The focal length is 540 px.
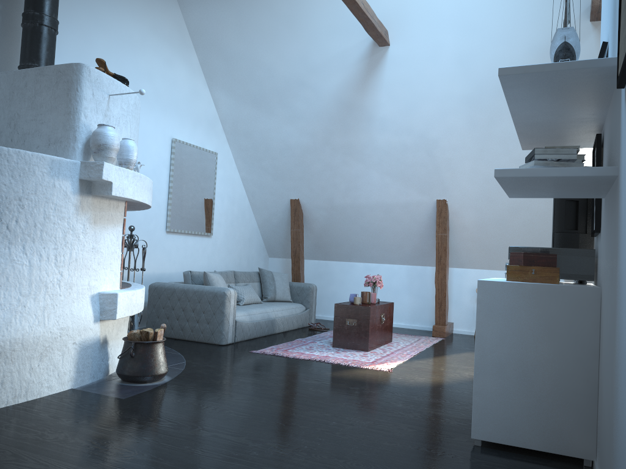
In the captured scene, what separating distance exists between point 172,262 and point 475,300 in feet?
14.0

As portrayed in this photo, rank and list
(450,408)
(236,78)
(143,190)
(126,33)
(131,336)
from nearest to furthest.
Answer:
(450,408) < (131,336) < (143,190) < (126,33) < (236,78)

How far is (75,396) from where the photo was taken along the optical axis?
3561 millimetres

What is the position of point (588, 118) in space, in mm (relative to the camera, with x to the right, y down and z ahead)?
(1490, -627, 2934)

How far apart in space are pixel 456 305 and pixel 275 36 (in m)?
4.50

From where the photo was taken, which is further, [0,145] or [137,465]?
[0,145]

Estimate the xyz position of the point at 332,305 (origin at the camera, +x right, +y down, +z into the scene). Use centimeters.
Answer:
(31, 114, 873)

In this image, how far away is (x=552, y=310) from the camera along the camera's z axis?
2.89 metres

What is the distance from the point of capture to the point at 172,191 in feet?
22.5

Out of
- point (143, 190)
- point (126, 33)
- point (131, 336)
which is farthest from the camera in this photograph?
point (126, 33)

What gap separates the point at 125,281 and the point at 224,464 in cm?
321

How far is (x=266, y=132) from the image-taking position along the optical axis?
7.67 meters

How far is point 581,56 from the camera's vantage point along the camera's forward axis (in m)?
5.64

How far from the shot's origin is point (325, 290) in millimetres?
8795

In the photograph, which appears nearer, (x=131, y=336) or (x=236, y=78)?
(x=131, y=336)

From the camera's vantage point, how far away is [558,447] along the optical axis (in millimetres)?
2837

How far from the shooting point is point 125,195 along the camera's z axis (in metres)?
4.10

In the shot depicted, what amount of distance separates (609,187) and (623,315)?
0.87 metres

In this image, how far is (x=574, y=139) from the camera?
3.41 m

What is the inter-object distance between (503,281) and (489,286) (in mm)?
79

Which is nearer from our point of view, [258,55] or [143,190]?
[143,190]

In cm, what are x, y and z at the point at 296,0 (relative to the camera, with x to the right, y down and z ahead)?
(-19, -274, 634)

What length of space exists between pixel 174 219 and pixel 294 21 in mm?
2857
